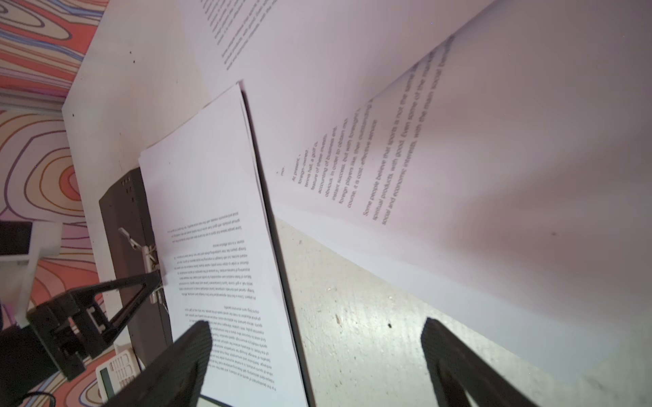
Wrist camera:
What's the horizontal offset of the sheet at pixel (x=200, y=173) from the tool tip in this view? left by 4.8 in
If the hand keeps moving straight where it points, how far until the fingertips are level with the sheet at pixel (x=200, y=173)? approximately 7.0 in
